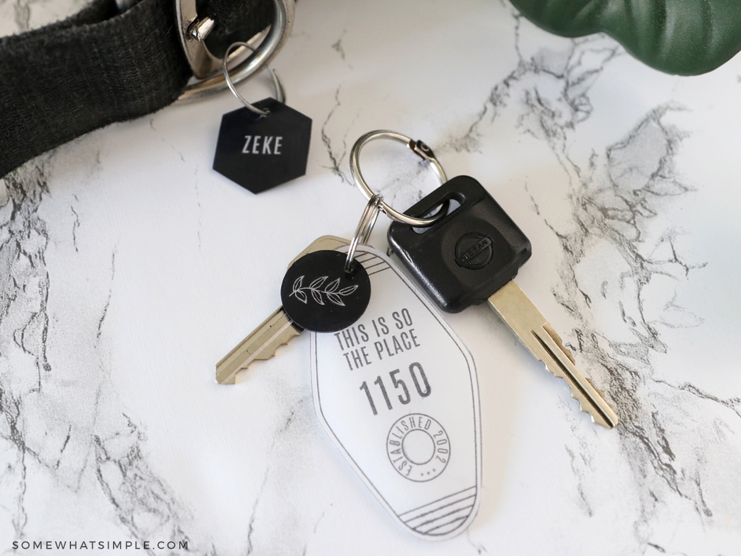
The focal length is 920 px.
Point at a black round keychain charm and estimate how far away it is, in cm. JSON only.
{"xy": [325, 291], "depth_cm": 24.0}
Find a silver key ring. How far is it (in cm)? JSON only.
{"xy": [370, 192], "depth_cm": 24.4}
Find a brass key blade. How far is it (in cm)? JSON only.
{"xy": [268, 327], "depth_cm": 24.3}
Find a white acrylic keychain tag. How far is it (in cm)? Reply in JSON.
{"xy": [404, 405], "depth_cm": 23.3}
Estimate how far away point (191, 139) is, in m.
0.265
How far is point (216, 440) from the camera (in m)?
0.236
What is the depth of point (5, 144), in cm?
24.5
